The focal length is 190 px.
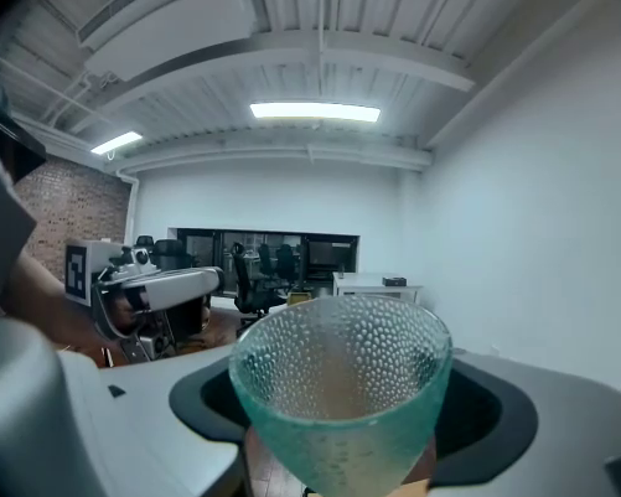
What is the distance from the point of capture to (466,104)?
3.290ft

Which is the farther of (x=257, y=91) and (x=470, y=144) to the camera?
(x=257, y=91)

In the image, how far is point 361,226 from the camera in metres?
2.65

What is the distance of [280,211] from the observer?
283.0 cm

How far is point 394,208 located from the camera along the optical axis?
2558 millimetres

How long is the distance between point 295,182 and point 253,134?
96.2 cm

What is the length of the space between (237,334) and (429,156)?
3.08 metres

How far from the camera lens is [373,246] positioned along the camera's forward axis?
2.63 meters

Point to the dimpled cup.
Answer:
(341, 374)

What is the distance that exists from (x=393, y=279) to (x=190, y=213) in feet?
10.83

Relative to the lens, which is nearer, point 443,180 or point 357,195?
point 443,180

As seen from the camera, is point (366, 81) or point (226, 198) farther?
point (226, 198)

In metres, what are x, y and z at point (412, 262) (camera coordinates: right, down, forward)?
(1.388, 0.187, 2.350)

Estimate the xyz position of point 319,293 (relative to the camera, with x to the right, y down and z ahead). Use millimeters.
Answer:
(132, 732, 3053)

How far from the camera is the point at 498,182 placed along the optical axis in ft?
2.96

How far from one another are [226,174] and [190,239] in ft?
4.58

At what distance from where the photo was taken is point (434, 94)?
1357mm

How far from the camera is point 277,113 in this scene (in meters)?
1.43
